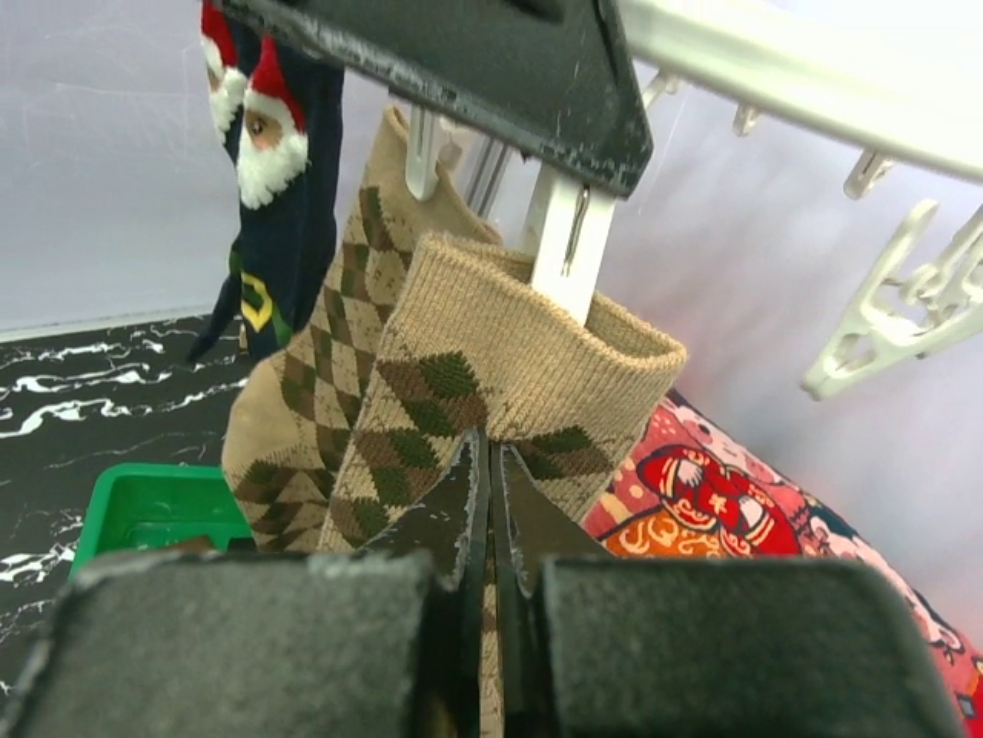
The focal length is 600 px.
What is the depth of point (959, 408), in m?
0.50
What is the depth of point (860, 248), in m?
0.53
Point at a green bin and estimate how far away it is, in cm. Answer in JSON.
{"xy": [148, 506], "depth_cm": 45.4}
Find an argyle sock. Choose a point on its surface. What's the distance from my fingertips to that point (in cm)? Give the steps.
Where the fingertips would meet: at (490, 454), depth ~ 14.9 cm
Argyle sock: at (479, 352), depth ~ 13.7 cm
Ahead = object depth - fingertip depth = 13.7 - 14.9 = -1.2 cm
Right of the fingertips ~ -0.2 cm
Down from the fingertips ~ -2.5 cm
Straight-line distance = sqrt(ahead**2 + right**2 + down**2) = sqrt((-1.2)**2 + (-0.2)**2 + (-2.5)**2) = 2.8 cm
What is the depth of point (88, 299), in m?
0.61
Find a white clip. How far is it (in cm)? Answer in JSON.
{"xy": [896, 337], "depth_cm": 14.5}
